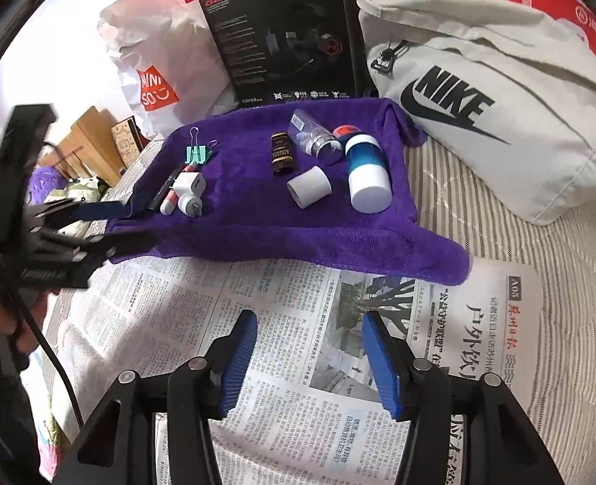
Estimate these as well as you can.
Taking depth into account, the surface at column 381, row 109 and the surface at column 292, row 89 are 16.1 centimeters apart.
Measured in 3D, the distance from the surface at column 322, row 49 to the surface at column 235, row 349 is 35.6 centimeters.
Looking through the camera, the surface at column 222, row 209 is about 25.5 centimeters away.
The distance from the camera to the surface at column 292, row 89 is 33.7 centimeters.
